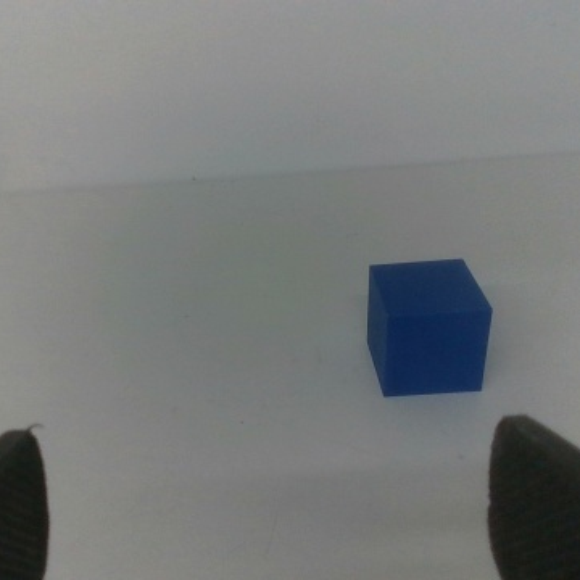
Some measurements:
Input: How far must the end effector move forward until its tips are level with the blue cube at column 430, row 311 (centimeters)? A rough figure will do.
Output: about 22 centimeters
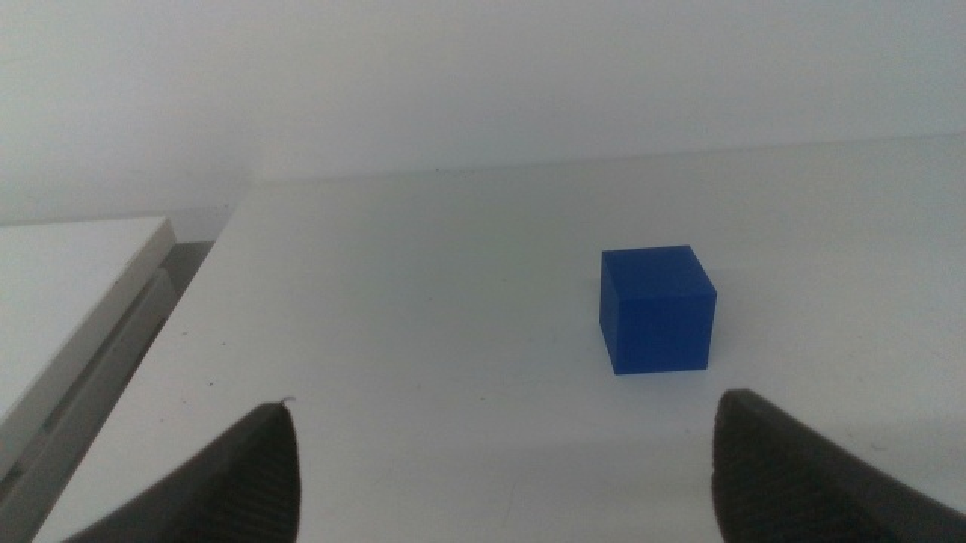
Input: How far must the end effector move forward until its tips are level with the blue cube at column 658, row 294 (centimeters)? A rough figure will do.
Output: about 22 centimeters
